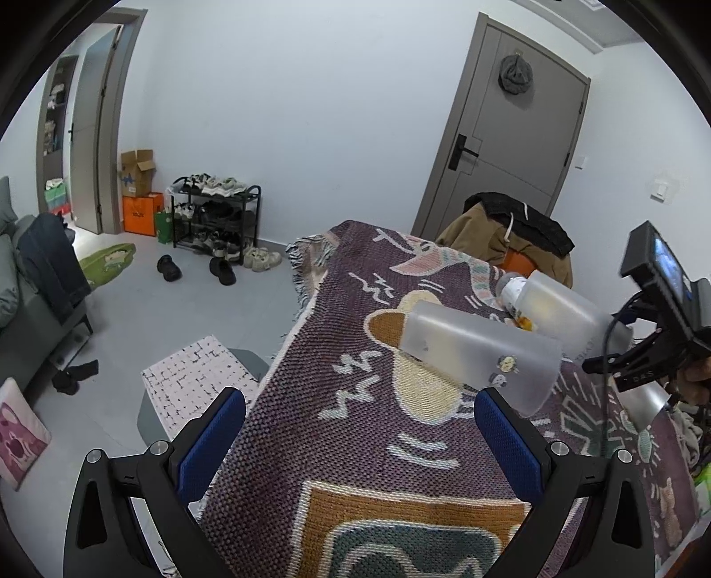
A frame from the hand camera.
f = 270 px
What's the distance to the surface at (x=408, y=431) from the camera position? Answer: approx. 201 mm
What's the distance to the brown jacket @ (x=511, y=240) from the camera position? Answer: approx. 953 mm
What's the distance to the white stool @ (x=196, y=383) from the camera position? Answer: approx. 498 mm
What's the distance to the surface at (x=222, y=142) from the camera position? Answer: approx. 1400 mm
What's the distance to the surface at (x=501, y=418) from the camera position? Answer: approx. 84 mm
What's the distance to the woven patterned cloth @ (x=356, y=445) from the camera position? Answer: approx. 181 mm
